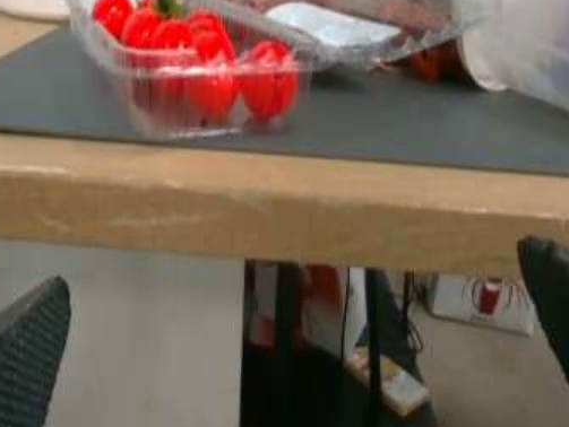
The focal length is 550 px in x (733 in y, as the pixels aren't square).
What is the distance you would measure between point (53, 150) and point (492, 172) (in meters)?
0.173

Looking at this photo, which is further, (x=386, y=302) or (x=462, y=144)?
(x=386, y=302)

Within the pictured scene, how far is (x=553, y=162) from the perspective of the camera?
0.238m

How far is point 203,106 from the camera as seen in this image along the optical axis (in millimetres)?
220

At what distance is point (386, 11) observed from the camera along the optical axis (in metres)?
0.349

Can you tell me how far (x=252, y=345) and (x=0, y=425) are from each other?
122.5 centimetres

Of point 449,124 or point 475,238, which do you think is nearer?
point 475,238

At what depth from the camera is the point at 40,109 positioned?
0.791 feet

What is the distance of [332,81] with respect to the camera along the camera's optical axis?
329 mm

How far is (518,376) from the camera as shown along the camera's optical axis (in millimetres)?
1452

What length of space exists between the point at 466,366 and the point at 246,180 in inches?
54.82

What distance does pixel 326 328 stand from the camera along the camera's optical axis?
120.7 centimetres

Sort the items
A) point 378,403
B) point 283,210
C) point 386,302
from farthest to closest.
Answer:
point 386,302, point 378,403, point 283,210

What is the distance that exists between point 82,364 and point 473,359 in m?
1.019

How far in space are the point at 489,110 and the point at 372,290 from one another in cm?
82.6

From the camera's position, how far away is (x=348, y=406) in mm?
1174

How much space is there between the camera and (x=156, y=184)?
0.191 meters

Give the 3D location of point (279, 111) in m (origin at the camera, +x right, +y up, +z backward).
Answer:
(-0.002, 0.033, -0.239)

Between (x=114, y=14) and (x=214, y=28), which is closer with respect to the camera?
(x=214, y=28)

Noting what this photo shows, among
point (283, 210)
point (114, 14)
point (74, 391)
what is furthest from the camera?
point (74, 391)

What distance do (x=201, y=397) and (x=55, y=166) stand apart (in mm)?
848

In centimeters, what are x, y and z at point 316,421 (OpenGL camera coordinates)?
(6.5, -32.1, -112.6)

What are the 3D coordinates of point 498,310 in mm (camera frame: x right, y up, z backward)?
(601, -207, -1589)
